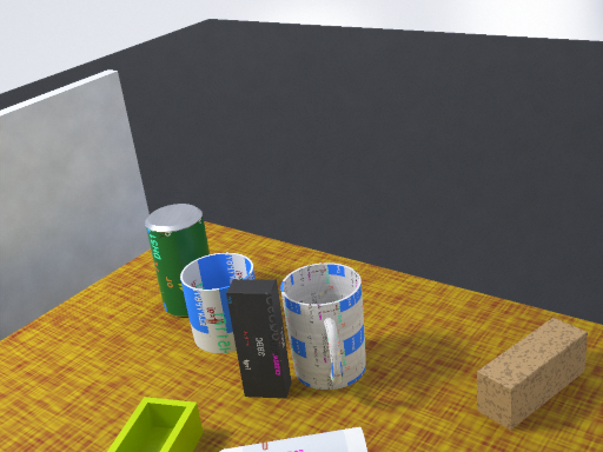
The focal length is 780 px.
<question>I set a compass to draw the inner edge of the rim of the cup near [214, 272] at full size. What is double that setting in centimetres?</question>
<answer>7.6</answer>
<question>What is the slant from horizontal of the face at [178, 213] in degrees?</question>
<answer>0</answer>
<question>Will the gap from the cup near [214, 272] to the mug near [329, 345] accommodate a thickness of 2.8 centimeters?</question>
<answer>yes</answer>
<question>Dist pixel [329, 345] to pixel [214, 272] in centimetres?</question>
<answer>22.1</answer>
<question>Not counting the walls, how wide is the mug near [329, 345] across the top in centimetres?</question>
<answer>7.4</answer>
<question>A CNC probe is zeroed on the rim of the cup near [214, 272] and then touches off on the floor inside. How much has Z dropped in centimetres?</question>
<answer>7.6</answer>
